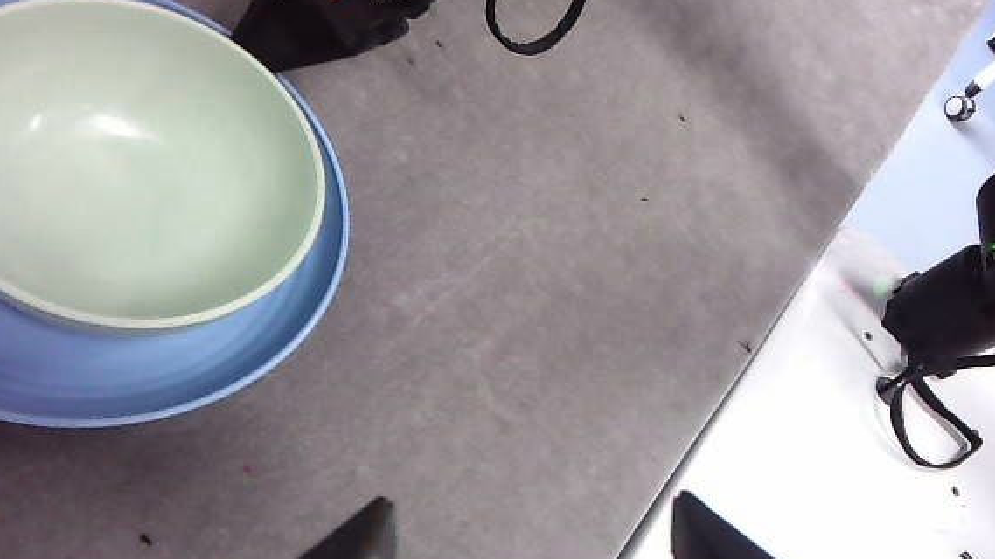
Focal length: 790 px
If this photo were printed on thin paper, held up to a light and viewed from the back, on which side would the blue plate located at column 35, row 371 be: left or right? right
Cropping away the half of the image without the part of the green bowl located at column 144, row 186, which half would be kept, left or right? left
